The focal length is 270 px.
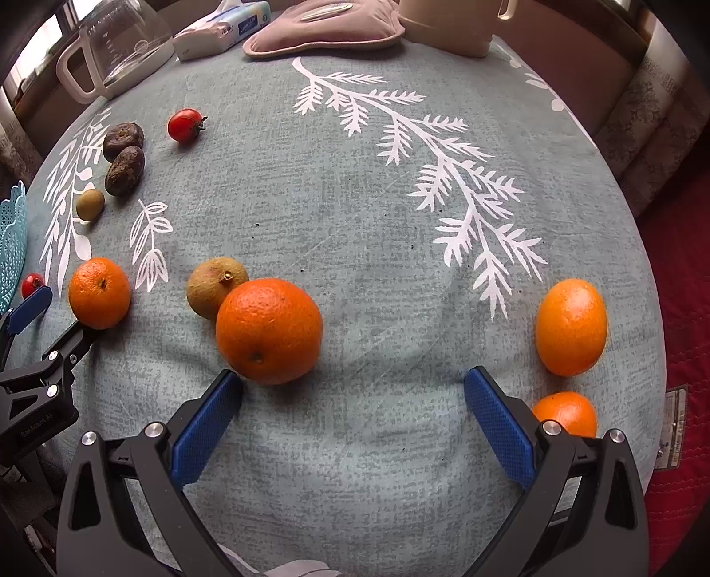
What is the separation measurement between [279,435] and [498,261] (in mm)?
129

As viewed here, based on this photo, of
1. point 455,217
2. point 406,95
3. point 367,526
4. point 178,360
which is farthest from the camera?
point 406,95

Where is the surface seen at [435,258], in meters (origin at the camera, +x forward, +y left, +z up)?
(0.123, -0.039, 0.016)

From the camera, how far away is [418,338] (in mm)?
111

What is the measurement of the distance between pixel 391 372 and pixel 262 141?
0.15 meters

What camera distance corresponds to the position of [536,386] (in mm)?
103

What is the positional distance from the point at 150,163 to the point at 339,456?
0.764 ft

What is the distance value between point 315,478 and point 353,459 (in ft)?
0.06

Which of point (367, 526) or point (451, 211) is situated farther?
point (451, 211)

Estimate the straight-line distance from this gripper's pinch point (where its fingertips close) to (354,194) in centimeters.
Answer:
8.7

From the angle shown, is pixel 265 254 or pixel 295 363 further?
pixel 265 254

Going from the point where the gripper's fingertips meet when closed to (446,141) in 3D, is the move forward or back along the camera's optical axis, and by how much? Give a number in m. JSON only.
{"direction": "forward", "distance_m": 0.020}

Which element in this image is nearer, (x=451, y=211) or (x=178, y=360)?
(x=178, y=360)

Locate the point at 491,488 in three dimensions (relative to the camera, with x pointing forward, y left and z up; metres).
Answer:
(0.087, -0.062, -0.088)

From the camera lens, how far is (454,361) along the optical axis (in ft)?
0.36

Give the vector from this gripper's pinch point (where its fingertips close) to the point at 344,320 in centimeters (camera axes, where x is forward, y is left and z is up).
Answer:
(-1.4, 0.5, 2.5)

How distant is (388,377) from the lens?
4.23 inches

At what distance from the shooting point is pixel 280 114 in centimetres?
15.7

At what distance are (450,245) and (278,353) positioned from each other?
0.09 meters

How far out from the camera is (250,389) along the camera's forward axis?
0.11 m

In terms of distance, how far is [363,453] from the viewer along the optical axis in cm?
9.7

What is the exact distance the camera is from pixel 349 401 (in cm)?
10.5

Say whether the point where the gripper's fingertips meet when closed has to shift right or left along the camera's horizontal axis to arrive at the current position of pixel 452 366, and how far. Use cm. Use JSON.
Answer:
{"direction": "right", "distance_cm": 4.1}

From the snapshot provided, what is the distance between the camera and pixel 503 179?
14.0 centimetres

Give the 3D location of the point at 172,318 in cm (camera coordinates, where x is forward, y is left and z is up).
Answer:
(11.5, 9.1, -1.3)

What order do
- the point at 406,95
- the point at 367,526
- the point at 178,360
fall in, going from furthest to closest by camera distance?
the point at 406,95
the point at 178,360
the point at 367,526

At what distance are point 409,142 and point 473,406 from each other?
0.487 ft
